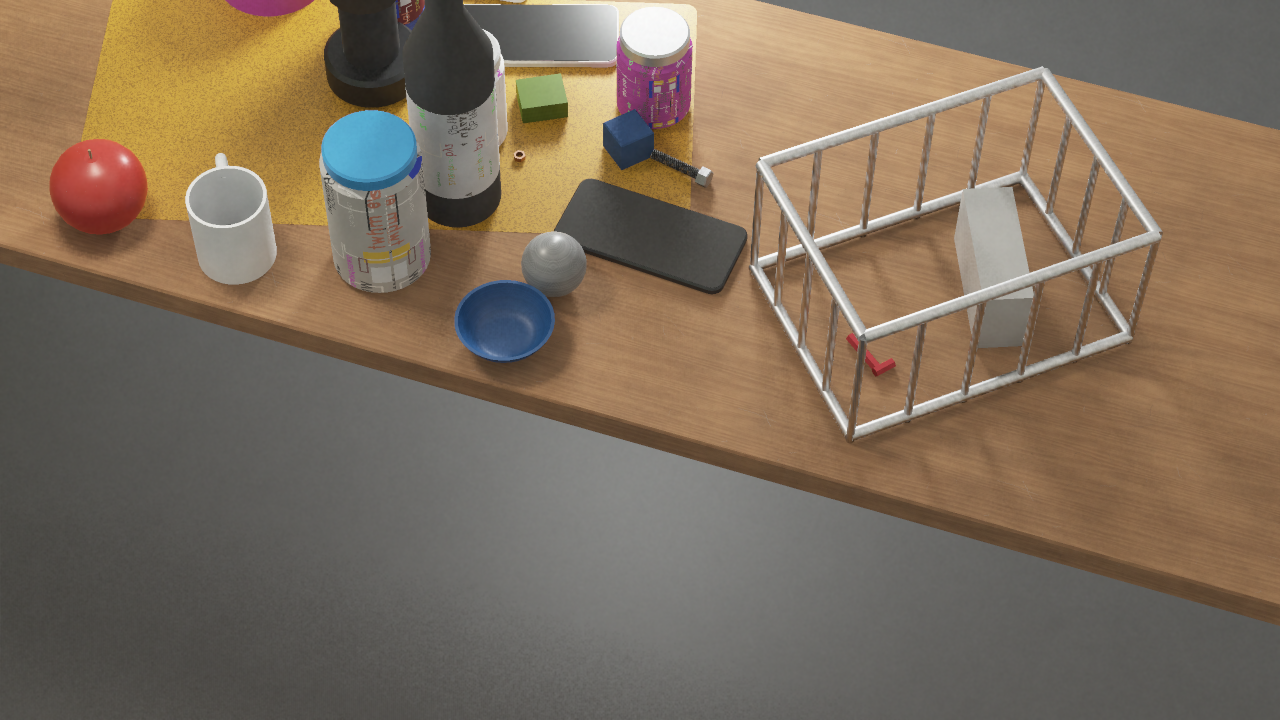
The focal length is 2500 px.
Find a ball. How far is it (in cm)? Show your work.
Pixel: (554, 264)
Edges: (527, 245), (581, 281)
Apparent size = sqrt((581 - 527)^2 + (281 - 245)^2) = 65 px
Physical size ≈ 5.6 cm
Distance from the camera = focal length * physical size / apparent size = 2500 * 5.6 / 65 = 215.4 cm
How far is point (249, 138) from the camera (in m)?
2.281
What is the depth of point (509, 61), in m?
2.329
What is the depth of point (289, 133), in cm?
228.5
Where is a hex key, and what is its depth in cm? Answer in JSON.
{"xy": [871, 359], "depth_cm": 213.1}
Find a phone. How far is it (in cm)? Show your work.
Pixel: (653, 235)
Edges: (566, 208), (735, 263)
Apparent size = sqrt((735 - 566)^2 + (263 - 208)^2) = 178 px
Physical size ≈ 16.1 cm
Distance from the camera = focal length * physical size / apparent size = 2500 * 16.1 / 178 = 226.1 cm
